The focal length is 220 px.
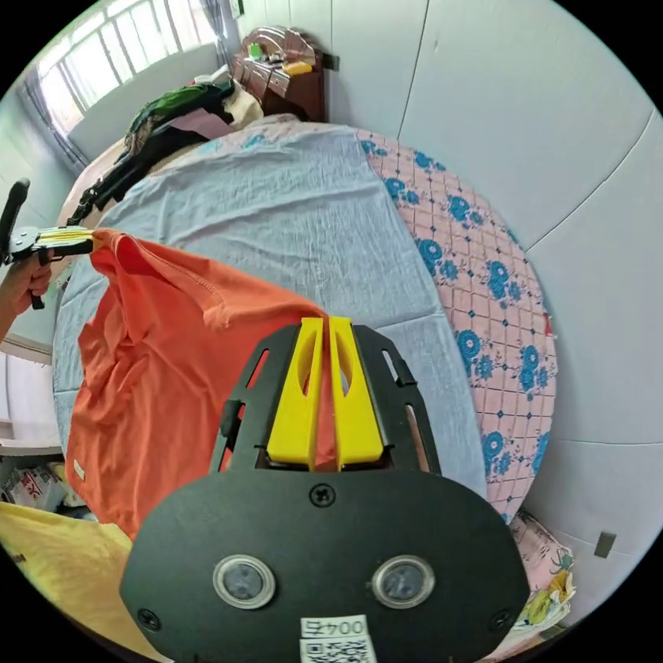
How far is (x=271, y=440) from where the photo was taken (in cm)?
6.3

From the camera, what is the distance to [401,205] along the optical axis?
260mm

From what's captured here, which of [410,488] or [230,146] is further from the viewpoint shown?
[230,146]

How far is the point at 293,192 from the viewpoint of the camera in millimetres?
258

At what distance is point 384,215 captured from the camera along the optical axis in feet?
0.831

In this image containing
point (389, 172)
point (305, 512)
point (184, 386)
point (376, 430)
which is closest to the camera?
point (305, 512)

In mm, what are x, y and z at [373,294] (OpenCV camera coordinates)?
(43, -38, 221)

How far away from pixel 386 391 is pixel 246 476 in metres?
0.054

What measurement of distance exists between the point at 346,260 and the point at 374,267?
3.2 centimetres

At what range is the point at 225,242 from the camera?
237mm

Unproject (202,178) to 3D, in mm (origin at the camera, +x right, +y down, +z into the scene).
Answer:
(-210, -249, 273)

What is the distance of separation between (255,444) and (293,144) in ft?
1.367

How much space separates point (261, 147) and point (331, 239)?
240 mm

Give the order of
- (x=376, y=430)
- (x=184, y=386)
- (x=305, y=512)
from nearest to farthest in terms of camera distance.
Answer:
1. (x=305, y=512)
2. (x=376, y=430)
3. (x=184, y=386)

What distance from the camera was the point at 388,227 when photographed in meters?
0.247

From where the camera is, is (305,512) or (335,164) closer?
(305,512)

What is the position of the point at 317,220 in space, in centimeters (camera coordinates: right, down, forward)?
(-1.6, -13.2, 24.5)

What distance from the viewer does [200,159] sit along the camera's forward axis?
28.5 centimetres

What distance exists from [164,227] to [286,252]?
0.678ft

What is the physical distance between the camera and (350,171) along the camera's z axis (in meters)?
0.277

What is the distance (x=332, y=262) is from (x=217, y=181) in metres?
0.241

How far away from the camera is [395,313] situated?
0.708 ft

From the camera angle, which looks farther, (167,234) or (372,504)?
(167,234)
